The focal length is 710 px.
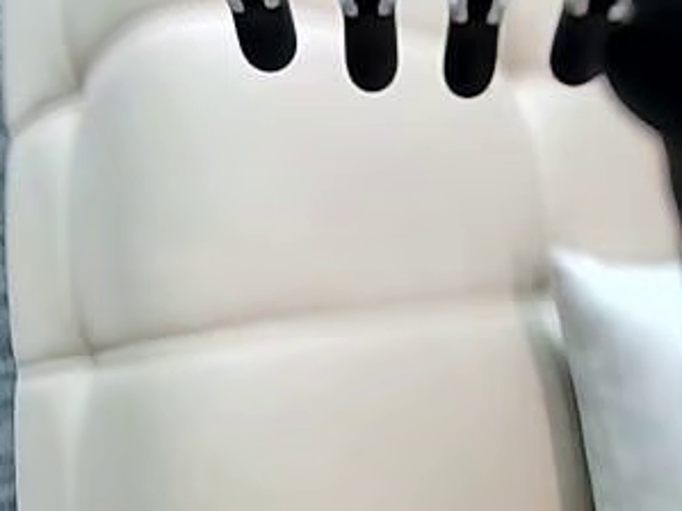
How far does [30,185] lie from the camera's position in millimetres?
566

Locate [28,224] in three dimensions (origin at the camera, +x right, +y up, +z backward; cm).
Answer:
(-22.0, 2.5, -56.9)

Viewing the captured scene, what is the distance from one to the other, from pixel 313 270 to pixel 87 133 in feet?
0.61

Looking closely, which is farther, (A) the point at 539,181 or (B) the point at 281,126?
(A) the point at 539,181

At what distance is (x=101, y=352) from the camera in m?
0.47

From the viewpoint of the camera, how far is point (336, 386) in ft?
1.29

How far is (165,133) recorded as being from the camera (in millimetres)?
411

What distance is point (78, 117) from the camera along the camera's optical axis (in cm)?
49.8

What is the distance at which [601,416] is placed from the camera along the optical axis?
0.48 meters

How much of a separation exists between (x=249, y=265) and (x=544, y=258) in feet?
0.71

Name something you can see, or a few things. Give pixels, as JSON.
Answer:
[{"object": "white cushion", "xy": [642, 432]}]

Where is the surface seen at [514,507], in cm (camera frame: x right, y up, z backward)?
(10.9, -15.7, -45.0)

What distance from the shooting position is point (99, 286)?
47.3 cm

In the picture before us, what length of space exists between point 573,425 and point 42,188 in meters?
0.41

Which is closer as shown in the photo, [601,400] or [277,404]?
[277,404]

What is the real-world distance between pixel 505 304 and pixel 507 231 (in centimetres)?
5.0

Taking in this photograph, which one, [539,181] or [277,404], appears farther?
[539,181]

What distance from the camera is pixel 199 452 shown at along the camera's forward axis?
0.39 meters
